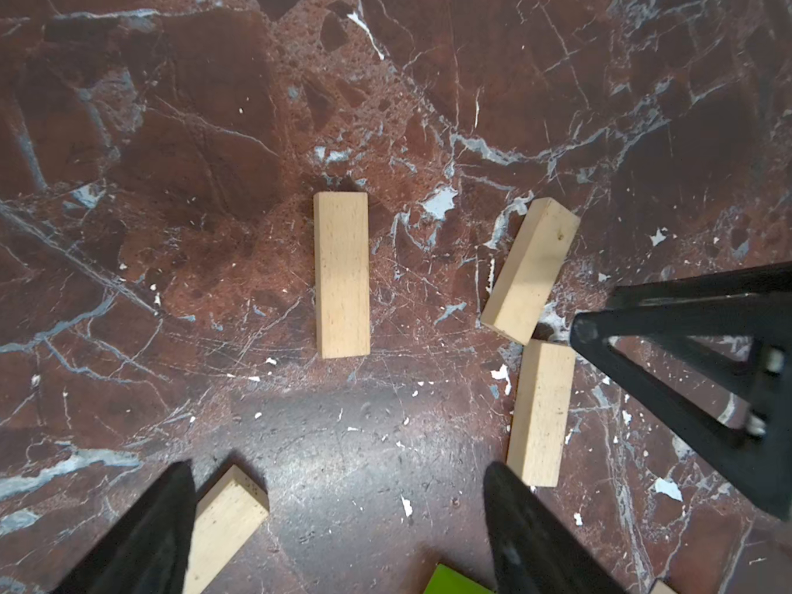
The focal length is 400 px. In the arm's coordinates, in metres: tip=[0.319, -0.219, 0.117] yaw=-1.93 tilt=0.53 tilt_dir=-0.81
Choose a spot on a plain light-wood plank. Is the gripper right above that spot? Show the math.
Plain light-wood plank: at (518, 297)
Going straight down, the gripper lands at: (285, 373)
Offset right in the image ≈ 0.126 m
Offset up in the image ≈ 0.035 m
Image right, in the arm's axes = (cos(yaw), sin(yaw)) = (cos(-1.93), sin(-1.93)) = (-0.352, -0.936)
Image up, in the arm's axes = (-sin(yaw), cos(yaw)) = (0.936, -0.352)
Move = offset right × image right + offset up × image up = 0.126 × (-0.352, -0.936) + 0.035 × (0.936, -0.352) = (-0.012, -0.130) m
New position = tip + move = (0.319, -0.219) + (-0.012, -0.130) = (0.307, -0.349) m
Distance to move = √((-0.012)² + (-0.130)²) = 0.131 m
Lined up (within 0.02 m)? 0.131 ≥ 0.02, so no
